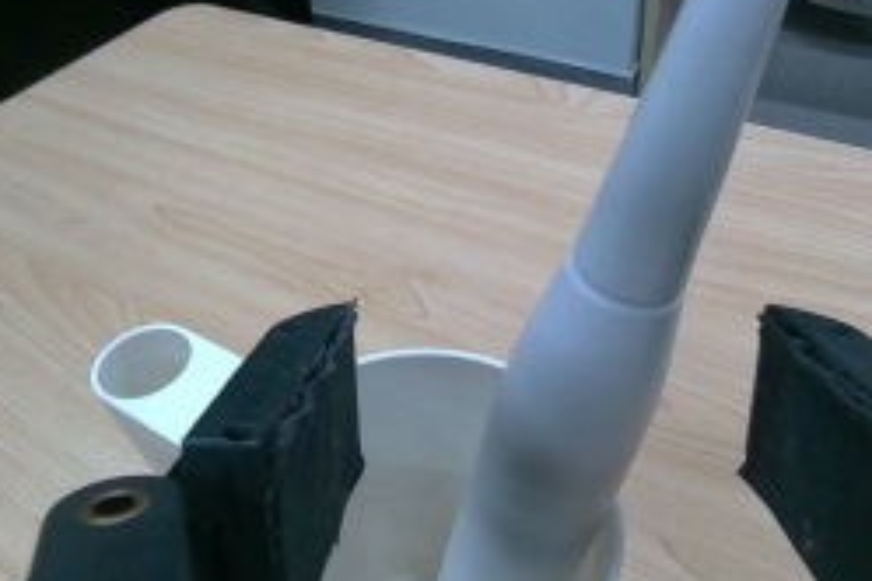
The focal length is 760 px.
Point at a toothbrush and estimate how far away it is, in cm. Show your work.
Pixel: (590, 362)
Edge pixels: (548, 284), (673, 329)
Apparent span = sqrt((673 - 548)**2 + (329 - 284)**2) = 133 px
True span ~ 1.7 cm
Depth = focal length * true span / apparent span = 760 * 1.7 / 133 = 9.7 cm
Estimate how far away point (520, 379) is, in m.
0.106
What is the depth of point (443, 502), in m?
0.185
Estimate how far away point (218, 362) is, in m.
0.157
